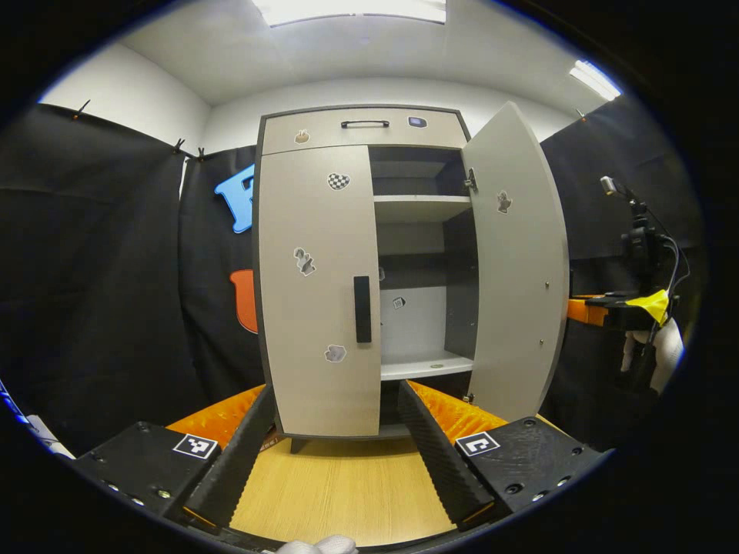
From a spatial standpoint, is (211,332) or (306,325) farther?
(211,332)

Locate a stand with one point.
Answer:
(640,238)

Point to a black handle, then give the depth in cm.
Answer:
(362, 309), 23.3 cm

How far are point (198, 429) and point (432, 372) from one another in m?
0.25

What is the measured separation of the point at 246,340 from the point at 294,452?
0.916 ft

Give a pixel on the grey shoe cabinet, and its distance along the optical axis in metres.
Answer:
[359,127], 0.242 metres

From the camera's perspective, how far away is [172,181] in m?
0.37

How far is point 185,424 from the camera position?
6.5 centimetres

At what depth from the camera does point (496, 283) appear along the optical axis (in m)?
0.22

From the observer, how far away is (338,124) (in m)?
0.24

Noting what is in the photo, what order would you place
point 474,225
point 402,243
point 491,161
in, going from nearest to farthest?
point 491,161 < point 474,225 < point 402,243

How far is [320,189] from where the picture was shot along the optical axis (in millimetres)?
238

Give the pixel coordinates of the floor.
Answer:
[336, 492]

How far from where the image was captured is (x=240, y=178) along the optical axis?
44.3 cm

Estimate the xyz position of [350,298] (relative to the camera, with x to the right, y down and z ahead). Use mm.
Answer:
(-18, 24, 242)

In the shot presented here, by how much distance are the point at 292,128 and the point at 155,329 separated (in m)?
0.47

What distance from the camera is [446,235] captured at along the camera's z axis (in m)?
0.38

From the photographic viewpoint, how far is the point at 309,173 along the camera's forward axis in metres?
0.24

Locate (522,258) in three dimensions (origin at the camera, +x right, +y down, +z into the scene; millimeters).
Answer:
(127, -17, 176)

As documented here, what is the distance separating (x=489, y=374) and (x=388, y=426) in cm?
15.8

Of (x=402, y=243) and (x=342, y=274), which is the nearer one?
(x=342, y=274)
